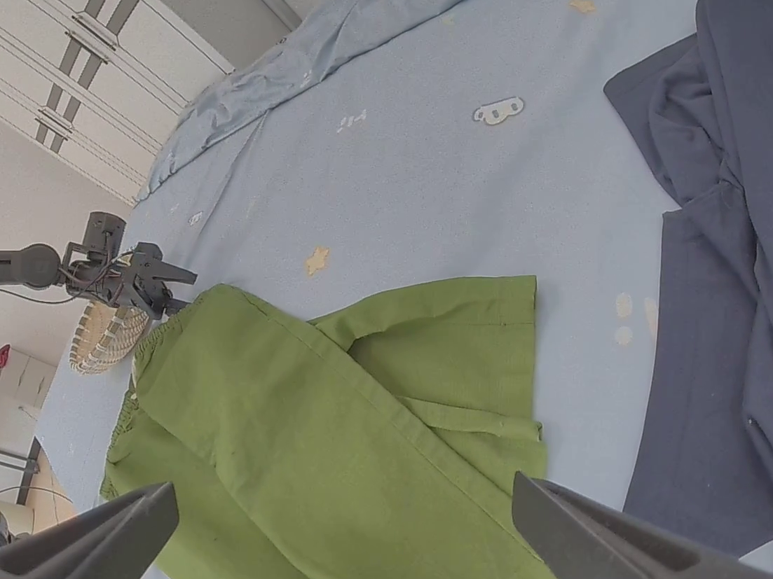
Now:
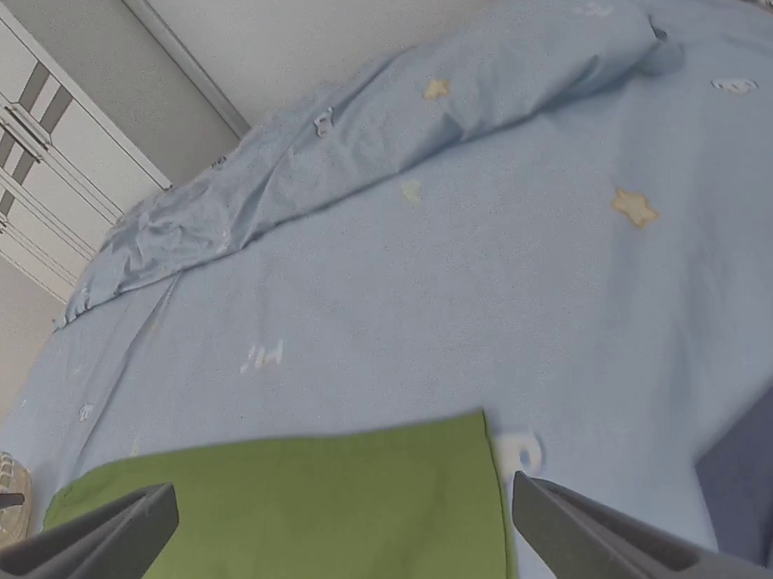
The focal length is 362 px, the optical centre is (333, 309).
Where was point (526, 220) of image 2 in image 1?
[519, 20]
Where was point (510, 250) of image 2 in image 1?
[508, 34]
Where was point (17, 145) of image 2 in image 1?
[84, 50]
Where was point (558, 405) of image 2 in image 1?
[530, 84]
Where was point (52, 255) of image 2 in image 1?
[118, 155]
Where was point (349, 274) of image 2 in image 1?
[408, 67]
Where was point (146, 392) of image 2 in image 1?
[256, 176]
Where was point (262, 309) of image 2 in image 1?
[347, 101]
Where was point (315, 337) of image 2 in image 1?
[387, 99]
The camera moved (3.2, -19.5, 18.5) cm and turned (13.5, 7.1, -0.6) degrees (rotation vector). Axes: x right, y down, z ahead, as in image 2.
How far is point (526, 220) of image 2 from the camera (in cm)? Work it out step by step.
In image 1: (519, 20)
Lens distortion: too large to triangulate
Depth by eye ~ 26.4 cm
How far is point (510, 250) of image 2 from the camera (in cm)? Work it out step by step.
In image 1: (508, 34)
Lens distortion: too large to triangulate
Depth by eye ~ 25.5 cm
